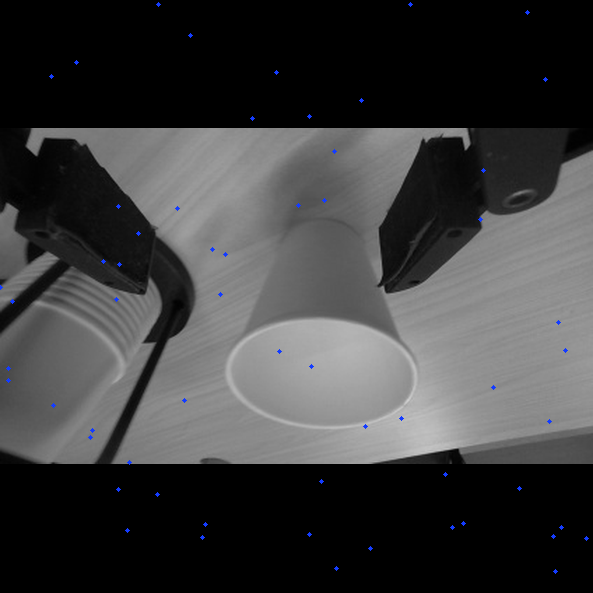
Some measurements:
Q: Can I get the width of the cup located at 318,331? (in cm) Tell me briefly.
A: About 7.0 cm.
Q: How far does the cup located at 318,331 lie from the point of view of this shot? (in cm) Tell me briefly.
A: Close to 17.0 cm.
